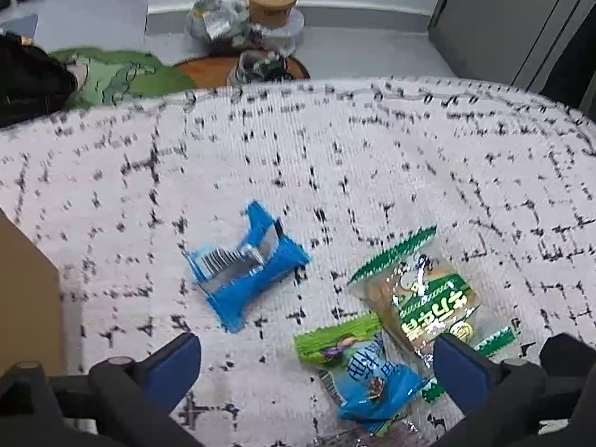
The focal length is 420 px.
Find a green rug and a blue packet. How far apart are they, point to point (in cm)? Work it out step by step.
Green rug: pixel (111, 77), depth ≈ 95.2 cm
Blue packet: pixel (235, 278), depth ≈ 20.4 cm
Gap across the image ≈ 66.4 cm
Depth gap = 95.2 − 20.4 = 74.8 cm
Straight-line distance = √(gap across the image² + depth gap²) = √(66.4² + 74.8²) = 100.0 cm
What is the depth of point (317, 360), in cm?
18.9
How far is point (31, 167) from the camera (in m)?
0.240
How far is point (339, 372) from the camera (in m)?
0.188
